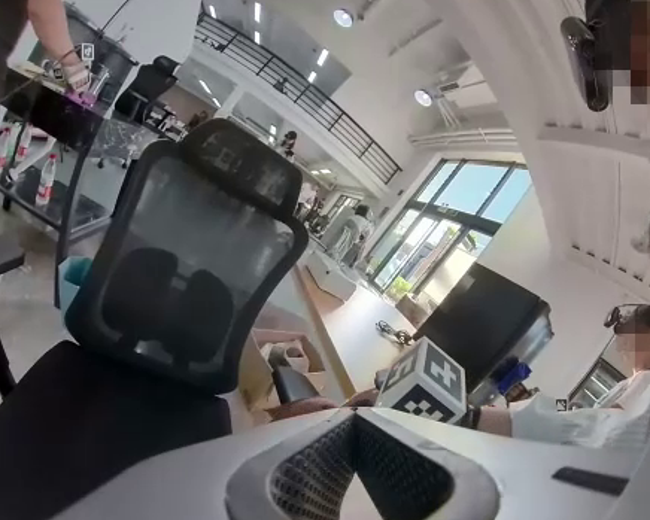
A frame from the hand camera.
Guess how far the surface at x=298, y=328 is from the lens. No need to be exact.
roughly 151 centimetres
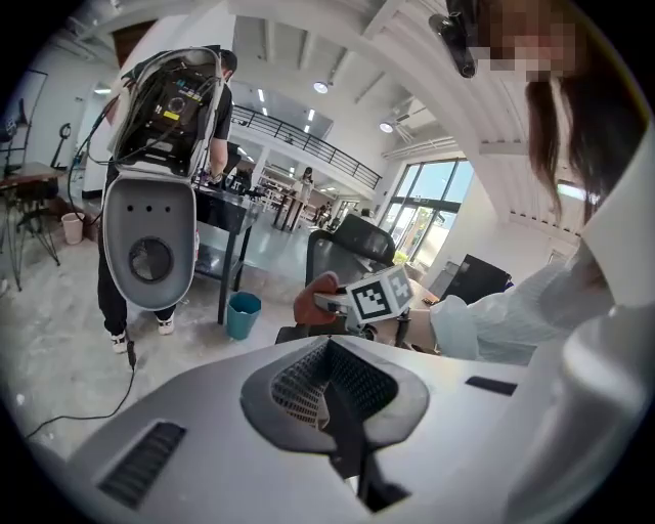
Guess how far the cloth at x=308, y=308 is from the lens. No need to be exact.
roughly 34 centimetres
